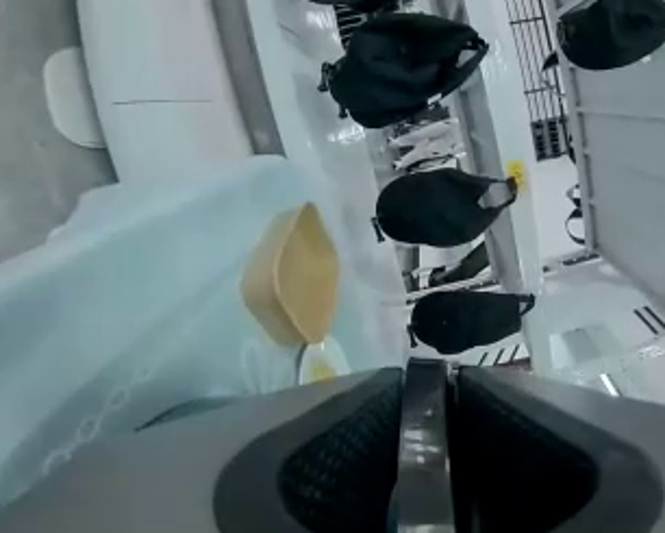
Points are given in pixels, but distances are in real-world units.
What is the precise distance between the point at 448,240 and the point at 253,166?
0.35 m

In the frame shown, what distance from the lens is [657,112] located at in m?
0.45

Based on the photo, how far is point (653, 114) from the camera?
0.47 meters

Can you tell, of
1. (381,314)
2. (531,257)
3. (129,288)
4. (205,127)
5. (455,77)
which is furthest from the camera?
(205,127)

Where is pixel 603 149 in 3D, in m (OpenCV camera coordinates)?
(0.875, -0.368, 0.787)

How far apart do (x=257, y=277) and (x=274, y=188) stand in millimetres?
143

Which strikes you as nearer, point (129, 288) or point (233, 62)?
point (129, 288)

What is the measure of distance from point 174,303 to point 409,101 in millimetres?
437

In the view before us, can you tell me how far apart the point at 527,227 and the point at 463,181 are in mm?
177

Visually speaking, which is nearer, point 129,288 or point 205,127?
point 129,288

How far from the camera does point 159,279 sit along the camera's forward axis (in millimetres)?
246

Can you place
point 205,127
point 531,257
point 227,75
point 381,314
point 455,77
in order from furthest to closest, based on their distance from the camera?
1. point 227,75
2. point 205,127
3. point 381,314
4. point 531,257
5. point 455,77

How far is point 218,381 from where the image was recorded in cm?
27.6

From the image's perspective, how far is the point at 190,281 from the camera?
27.3cm

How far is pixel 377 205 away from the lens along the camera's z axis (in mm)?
650

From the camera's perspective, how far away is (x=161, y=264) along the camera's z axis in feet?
0.82

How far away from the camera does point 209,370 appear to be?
27.1 cm

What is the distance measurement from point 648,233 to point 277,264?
3.173 feet

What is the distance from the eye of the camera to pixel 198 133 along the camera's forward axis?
3.229 ft

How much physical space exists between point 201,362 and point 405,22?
0.52m

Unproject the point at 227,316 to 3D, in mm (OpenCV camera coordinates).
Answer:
(-95, 46, 306)

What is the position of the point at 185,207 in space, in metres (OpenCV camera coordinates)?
(-0.128, -0.047, 0.284)

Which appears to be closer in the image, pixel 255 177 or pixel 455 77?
pixel 255 177
